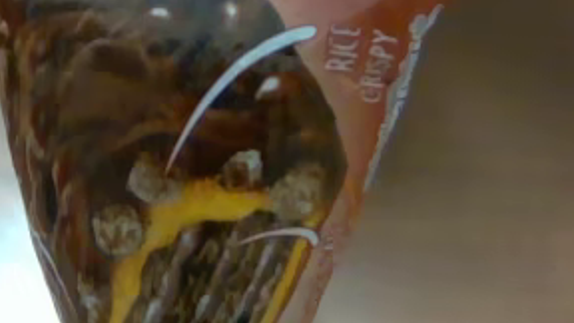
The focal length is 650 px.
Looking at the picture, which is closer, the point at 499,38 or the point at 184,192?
the point at 184,192

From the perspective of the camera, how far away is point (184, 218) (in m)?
0.066

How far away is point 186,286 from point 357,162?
0.023 metres

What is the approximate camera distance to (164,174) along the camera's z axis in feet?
0.215

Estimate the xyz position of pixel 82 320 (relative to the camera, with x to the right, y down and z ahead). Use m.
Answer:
(-0.021, 0.017, 0.065)

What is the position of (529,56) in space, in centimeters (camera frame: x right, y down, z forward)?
(4.1, -1.8, 12.4)

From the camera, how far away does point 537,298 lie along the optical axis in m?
0.134

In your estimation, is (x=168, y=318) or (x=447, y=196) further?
(x=447, y=196)

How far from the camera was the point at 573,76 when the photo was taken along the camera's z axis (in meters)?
0.126

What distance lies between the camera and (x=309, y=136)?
69 mm

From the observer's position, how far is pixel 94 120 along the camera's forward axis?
0.066 m

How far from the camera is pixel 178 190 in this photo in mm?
66

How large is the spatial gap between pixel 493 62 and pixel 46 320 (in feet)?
0.318

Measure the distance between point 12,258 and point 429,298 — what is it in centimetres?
8.2

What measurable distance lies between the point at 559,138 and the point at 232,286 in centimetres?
8.4

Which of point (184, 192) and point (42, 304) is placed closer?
point (184, 192)

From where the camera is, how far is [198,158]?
0.066 m

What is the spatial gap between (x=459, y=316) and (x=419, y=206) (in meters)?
0.024

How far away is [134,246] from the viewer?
6.5cm

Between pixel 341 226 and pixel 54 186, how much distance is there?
0.102 ft

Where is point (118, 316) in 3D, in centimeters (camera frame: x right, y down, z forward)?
(-1.7, 1.6, 6.4)
